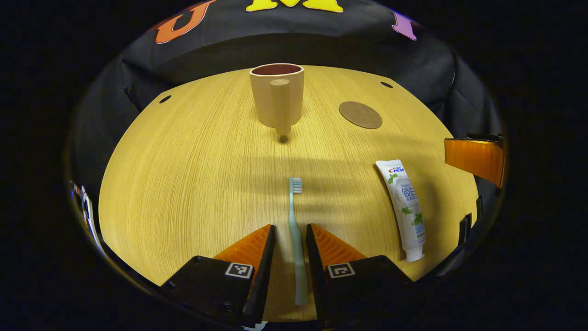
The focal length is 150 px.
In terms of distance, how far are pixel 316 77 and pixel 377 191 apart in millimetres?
403

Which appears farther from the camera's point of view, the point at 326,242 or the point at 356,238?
the point at 356,238

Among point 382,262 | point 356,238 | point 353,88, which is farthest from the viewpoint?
point 353,88

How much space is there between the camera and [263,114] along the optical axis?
22.0 cm

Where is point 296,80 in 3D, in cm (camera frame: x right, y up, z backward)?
(0.4, 14.6, -17.9)

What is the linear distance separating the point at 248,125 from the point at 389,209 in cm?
26.8

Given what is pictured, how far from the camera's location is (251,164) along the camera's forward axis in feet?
0.645

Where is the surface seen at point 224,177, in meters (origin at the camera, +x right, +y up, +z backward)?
(-0.094, -0.014, -0.184)

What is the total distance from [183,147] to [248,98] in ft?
0.596

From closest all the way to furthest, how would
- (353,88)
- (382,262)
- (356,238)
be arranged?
1. (382,262)
2. (356,238)
3. (353,88)

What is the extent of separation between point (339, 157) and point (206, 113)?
11.40 inches

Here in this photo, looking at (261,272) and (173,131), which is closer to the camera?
(261,272)

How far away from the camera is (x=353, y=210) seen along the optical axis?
16.5 cm

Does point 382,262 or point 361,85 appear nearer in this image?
point 382,262

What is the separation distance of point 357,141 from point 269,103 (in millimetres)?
156

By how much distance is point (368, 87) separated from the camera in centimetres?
36.0

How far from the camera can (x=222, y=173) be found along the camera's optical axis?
0.616 ft

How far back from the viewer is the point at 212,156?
202 millimetres

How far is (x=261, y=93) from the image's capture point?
18.8 cm

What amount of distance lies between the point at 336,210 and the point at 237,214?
0.389 ft

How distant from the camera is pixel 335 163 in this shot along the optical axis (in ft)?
0.652

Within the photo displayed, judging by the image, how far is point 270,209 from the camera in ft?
0.538

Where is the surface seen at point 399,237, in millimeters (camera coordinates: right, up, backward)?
(146, -108, -142)
